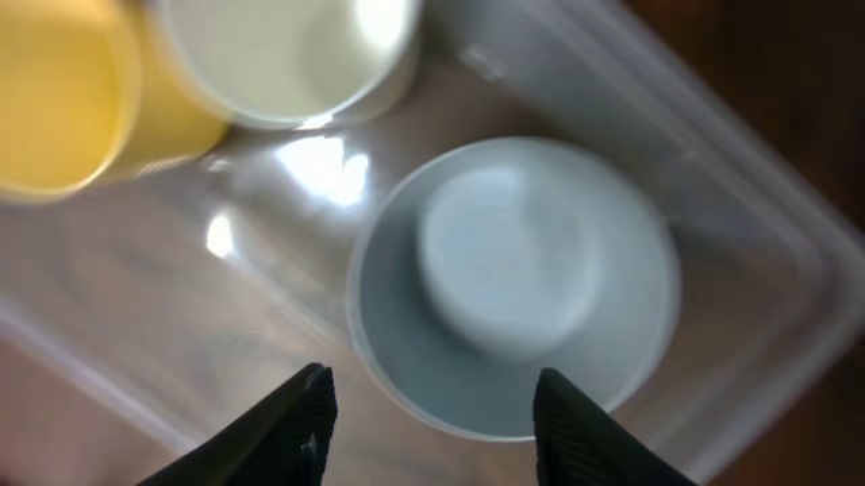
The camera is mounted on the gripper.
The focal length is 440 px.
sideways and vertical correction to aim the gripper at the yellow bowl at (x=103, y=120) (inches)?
5.1 inches to the left and 1.7 inches up to line up with the yellow bowl at (x=103, y=120).
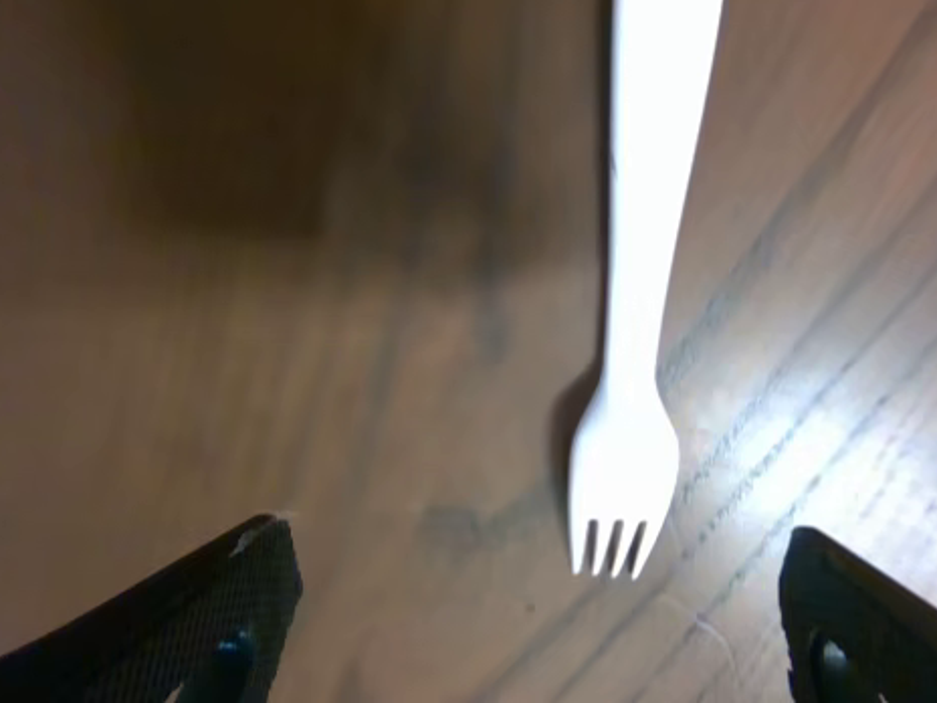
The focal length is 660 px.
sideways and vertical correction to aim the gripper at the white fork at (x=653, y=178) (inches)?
1.0 inches to the right and 1.7 inches up to line up with the white fork at (x=653, y=178).
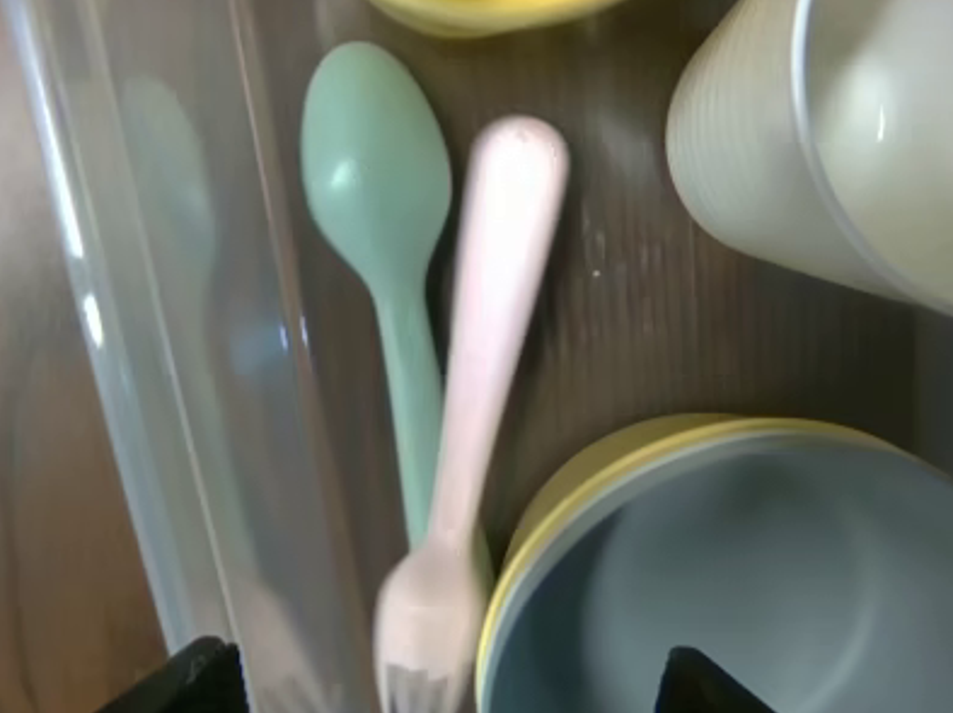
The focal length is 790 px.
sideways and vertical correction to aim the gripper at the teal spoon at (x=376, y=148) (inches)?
0.6 inches to the left and 2.1 inches up to line up with the teal spoon at (x=376, y=148).
